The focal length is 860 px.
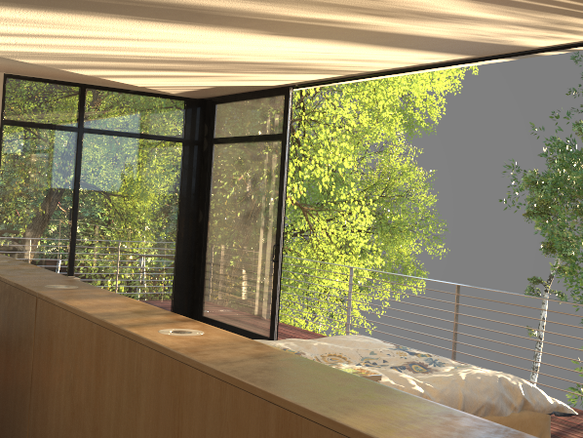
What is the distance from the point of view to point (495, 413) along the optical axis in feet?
13.1

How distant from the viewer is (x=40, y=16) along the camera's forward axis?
2851 millimetres

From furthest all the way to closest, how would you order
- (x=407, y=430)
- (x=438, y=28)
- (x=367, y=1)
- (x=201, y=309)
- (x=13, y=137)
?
(x=201, y=309)
(x=13, y=137)
(x=438, y=28)
(x=367, y=1)
(x=407, y=430)

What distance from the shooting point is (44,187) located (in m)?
8.88

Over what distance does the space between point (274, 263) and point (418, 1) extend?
5.39 metres

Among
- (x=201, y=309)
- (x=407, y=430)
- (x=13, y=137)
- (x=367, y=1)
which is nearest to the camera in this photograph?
(x=407, y=430)

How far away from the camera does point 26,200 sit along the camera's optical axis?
28.9 feet

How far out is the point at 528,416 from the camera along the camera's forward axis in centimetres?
410

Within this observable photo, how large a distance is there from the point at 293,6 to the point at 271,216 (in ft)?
17.8

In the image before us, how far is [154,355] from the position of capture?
2512 millimetres

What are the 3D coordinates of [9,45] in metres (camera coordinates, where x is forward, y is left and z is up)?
(3.62, 1.15, 0.71)

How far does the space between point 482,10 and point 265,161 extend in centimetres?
524

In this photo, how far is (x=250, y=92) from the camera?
8763 millimetres

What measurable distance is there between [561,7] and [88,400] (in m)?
2.31

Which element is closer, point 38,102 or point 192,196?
point 38,102

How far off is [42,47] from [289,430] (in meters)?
2.47

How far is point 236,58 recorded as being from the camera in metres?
4.81

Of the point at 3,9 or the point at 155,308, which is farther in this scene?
the point at 155,308

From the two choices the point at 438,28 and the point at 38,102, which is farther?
the point at 38,102

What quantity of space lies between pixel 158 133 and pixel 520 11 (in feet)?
21.4

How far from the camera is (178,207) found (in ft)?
31.6

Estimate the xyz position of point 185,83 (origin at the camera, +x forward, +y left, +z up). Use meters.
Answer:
(6.81, 0.82, 1.07)

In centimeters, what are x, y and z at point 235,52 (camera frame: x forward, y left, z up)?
(447, 29, 86)
